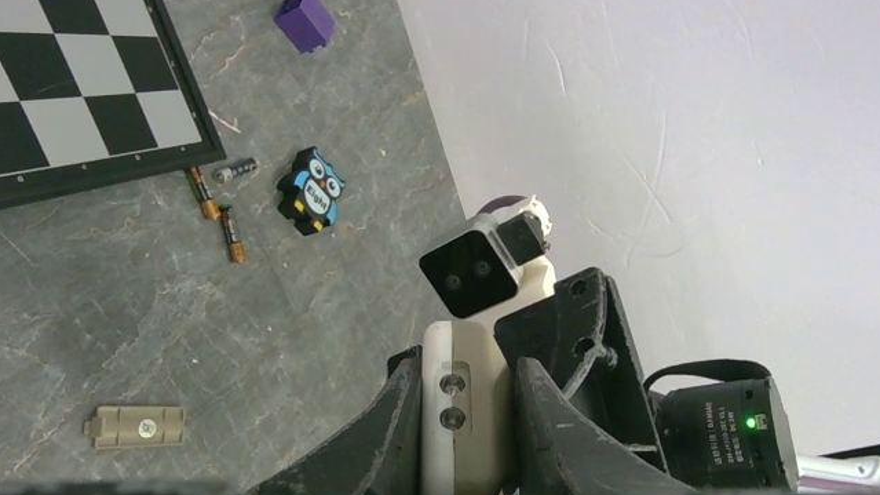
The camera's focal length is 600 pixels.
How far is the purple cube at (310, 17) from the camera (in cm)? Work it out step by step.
Actual span ~ 4.2 cm
Edges: (286, 35), (324, 8)
Span in the image = sqrt((324 - 286)**2 + (35 - 8)**2) = 47 px
Depth = focal length * actual span / span in the image = 600 * 4.2 / 47 = 53.6 cm
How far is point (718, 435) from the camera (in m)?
0.276
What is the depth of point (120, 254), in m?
0.366
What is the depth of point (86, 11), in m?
0.350
